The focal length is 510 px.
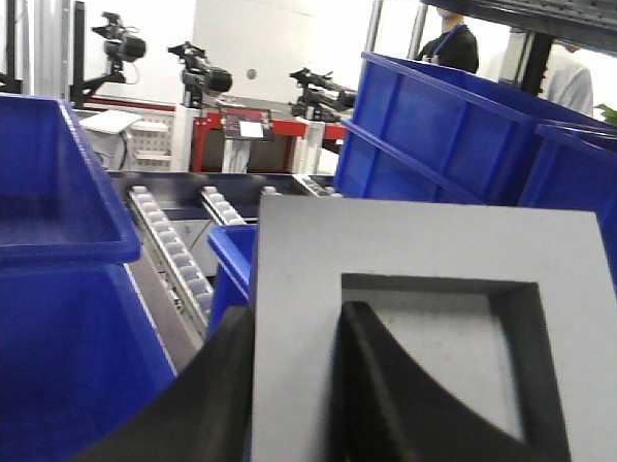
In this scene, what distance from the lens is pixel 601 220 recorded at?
726 mm

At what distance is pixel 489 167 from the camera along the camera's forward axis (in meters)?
0.863

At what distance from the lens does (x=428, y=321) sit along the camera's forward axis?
0.441ft

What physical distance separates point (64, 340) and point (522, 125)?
0.654m

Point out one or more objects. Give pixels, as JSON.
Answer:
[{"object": "person", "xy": [455, 43]}]

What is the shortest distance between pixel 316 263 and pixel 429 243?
1.19 inches

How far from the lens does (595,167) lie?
0.662 m

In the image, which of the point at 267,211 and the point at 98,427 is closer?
the point at 267,211

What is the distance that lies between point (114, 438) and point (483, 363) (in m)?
0.096

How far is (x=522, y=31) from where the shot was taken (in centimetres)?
100.9

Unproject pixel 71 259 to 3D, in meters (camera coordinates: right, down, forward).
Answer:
(-0.212, 0.025, 0.455)

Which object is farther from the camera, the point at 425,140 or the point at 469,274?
the point at 425,140

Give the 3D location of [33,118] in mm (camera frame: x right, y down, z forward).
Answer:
(-440, -181, 806)

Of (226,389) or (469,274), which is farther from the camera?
(469,274)

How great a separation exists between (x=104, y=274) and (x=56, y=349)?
91mm

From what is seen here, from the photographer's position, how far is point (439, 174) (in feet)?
3.246

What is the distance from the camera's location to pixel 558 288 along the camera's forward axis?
132mm

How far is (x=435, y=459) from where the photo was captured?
65mm
